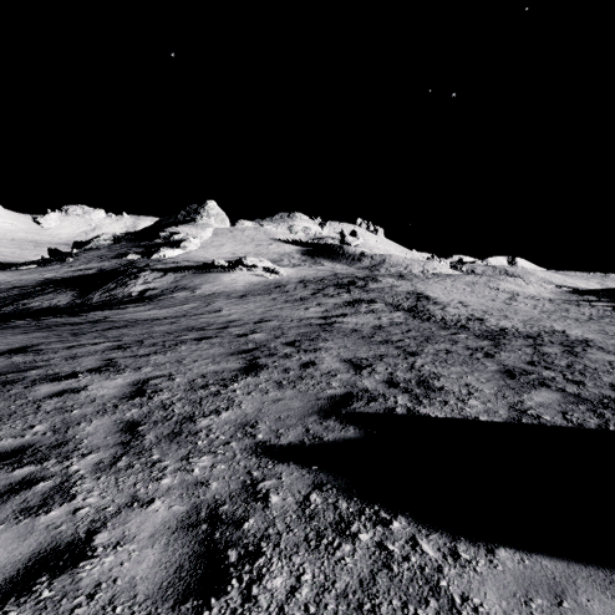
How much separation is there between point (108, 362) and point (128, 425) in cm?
363

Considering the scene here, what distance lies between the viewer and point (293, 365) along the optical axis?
26.7ft

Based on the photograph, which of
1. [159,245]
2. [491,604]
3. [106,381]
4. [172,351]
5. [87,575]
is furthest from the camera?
[159,245]

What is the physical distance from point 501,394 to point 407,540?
4.42 m

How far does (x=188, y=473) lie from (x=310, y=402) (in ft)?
7.72

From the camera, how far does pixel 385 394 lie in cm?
631

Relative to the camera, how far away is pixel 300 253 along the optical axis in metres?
70.9

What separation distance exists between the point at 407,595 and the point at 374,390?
4211 millimetres

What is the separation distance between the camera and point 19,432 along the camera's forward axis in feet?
15.6

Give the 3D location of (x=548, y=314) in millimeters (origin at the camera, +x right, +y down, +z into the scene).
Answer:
(14487, 456, 22885)

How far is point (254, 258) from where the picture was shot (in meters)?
37.7

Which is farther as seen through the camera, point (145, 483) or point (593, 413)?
point (593, 413)

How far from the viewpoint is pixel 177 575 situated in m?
2.56

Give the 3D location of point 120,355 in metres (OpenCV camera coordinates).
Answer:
(-4.03, 1.07, 8.94)

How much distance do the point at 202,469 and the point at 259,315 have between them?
13.7 m

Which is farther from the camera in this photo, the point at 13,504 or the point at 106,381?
the point at 106,381

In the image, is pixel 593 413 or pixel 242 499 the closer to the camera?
pixel 242 499

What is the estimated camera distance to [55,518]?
10.4ft

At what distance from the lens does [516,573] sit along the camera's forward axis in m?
2.49

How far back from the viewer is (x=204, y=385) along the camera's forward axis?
6703 millimetres

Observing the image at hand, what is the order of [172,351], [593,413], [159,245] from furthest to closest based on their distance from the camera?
[159,245] > [172,351] > [593,413]

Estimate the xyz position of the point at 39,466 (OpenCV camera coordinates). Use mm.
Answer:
(-2561, 1539, 3982)

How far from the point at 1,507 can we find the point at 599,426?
6550mm
